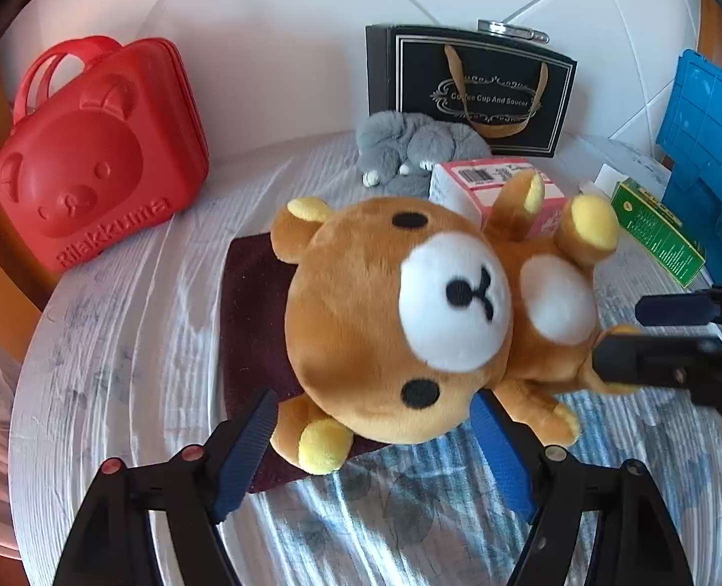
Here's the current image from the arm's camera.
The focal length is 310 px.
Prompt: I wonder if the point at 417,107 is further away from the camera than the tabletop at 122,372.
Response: Yes.

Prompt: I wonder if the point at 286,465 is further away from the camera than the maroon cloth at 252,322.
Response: No.

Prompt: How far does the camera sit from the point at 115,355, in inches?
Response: 8.4

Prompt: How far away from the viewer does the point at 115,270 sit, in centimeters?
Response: 28.5

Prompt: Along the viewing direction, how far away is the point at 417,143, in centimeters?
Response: 28.5

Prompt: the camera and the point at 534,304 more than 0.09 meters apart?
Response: Yes.

